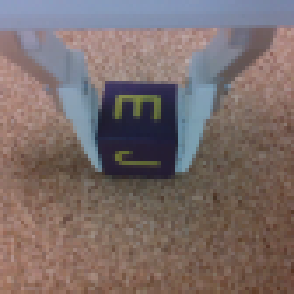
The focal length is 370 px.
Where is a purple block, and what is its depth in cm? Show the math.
Position in the image: (138, 131)
Edges: (99, 129), (176, 129)
Size in the image = 176 - 99 = 77 px
Actual size ~ 3.5 cm
Distance from the camera = focal length * actual size / size in the image = 370 * 3.5 / 77 = 16.8 cm
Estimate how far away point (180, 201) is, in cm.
17.8
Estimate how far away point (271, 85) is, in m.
0.216
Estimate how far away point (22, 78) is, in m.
0.226
